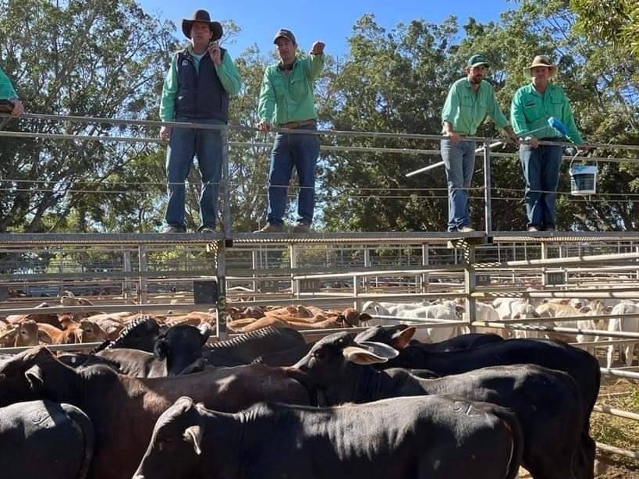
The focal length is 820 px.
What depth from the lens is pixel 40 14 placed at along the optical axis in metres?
27.6

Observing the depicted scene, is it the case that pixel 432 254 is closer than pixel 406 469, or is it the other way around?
pixel 406 469

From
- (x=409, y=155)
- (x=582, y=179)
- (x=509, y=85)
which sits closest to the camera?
(x=582, y=179)

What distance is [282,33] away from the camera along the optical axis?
26.8 feet

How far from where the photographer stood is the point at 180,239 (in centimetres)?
743

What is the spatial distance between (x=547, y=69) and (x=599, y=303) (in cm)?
632

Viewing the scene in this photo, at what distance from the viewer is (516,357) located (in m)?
6.50

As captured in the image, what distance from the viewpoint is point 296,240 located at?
8070 millimetres

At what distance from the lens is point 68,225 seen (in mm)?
32786

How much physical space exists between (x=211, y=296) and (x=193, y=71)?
2.19 m

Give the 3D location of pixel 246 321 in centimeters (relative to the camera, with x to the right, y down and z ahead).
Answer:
(-113, 127, 1266)

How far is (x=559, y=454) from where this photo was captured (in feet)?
17.5

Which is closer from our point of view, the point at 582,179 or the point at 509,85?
the point at 582,179

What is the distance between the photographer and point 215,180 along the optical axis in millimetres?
7704

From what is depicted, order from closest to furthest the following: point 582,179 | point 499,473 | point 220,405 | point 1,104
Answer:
1. point 499,473
2. point 220,405
3. point 1,104
4. point 582,179

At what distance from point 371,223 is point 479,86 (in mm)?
21725

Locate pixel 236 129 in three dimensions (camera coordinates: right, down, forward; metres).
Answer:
(-0.76, -1.01, 7.49)

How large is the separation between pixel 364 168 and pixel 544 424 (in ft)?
83.3

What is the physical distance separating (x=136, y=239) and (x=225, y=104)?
65.4 inches

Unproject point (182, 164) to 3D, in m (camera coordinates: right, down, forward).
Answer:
(-1.28, -0.70, 7.63)

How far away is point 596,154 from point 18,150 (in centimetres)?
1804

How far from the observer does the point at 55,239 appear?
23.5 feet

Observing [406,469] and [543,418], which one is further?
[543,418]
